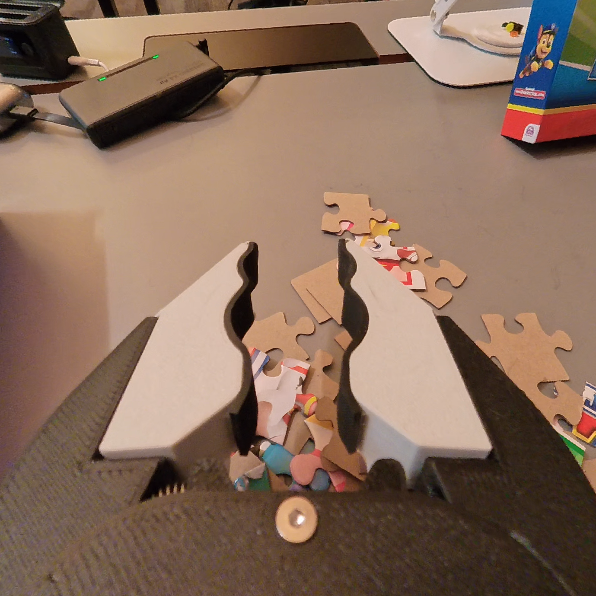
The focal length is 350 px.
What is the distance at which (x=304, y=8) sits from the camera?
44.5 cm

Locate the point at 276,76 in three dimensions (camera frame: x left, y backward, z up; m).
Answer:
(0.022, -0.346, 0.228)

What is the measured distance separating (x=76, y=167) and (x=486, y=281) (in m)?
0.309

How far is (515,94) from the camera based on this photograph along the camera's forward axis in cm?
27.0

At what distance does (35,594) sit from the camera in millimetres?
46

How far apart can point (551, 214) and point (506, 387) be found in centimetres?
23.1

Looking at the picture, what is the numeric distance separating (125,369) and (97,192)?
228mm

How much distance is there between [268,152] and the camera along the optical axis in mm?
280

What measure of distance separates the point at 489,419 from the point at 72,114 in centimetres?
34.3

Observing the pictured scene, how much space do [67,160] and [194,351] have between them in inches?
10.88

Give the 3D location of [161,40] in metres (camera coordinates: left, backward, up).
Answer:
(0.157, -0.389, 0.298)

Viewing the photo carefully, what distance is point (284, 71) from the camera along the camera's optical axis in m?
0.364

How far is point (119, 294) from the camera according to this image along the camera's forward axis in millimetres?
208

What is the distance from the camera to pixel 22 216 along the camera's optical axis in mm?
242

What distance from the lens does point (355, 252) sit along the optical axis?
0.406ft

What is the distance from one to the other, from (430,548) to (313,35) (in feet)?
1.613

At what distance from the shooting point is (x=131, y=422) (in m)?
0.069

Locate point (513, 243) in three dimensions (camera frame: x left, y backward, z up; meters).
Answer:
(-0.145, -0.229, 0.037)
